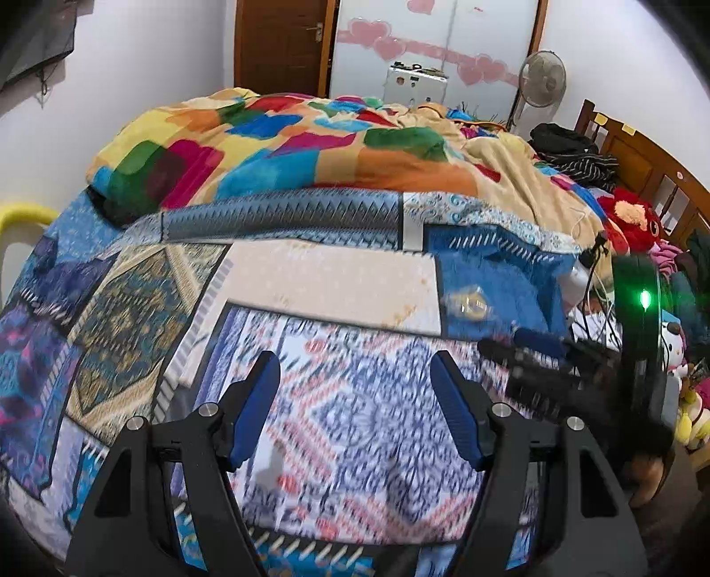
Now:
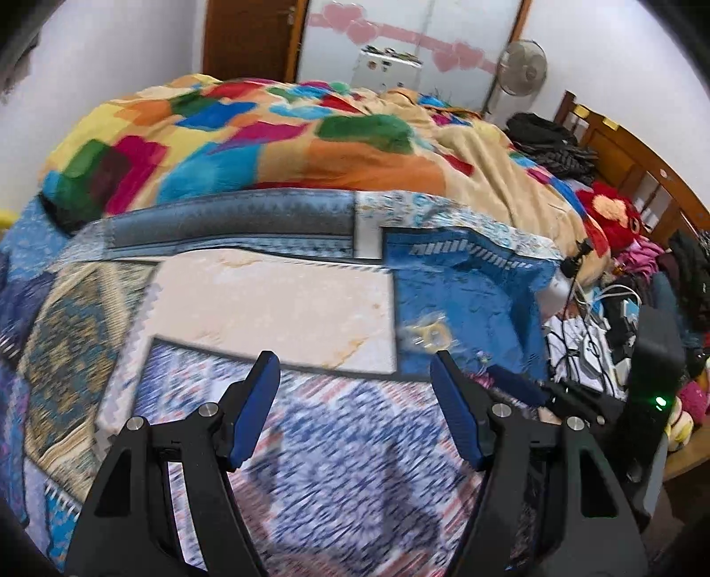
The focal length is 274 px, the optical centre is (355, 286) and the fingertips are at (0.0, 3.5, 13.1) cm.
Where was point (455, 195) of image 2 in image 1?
[486, 197]
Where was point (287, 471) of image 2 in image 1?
[351, 412]
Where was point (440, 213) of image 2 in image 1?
[473, 212]
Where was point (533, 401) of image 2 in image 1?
[555, 352]
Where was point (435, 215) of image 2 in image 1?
[469, 214]
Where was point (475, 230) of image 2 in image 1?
[503, 226]
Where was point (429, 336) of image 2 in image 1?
[468, 305]
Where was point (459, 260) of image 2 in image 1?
[491, 252]
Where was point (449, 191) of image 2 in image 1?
[480, 195]
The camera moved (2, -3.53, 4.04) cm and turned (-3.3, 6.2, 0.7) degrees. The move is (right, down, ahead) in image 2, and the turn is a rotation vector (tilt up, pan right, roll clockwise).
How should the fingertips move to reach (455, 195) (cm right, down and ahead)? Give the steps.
In image 1: (486, 197)
Lens distortion: too large to triangulate
Estimated depth ≈ 31.1 cm
Right of the camera ≈ 12.5 cm
Down from the camera ≈ -11.4 cm
Offset = (right, down, depth) - fingertips = (12.5, -11.4, 31.1) - (0.0, 3.5, 13.1) = (12.5, -14.9, 18.0) cm
Between the fingers? no
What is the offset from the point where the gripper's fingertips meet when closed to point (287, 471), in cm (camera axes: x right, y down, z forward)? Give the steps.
In image 1: (351, 412)
Lens distortion: too large to triangulate
Estimated depth ≈ 13.1 cm
Right of the camera ≈ -4.0 cm
Down from the camera ≈ 10.9 cm
Offset = (right, down, depth) - fingertips = (-4.0, 10.9, 13.1) - (0.0, 3.5, 13.1) = (-4.0, 7.4, 0.0) cm
Between the fingers? no
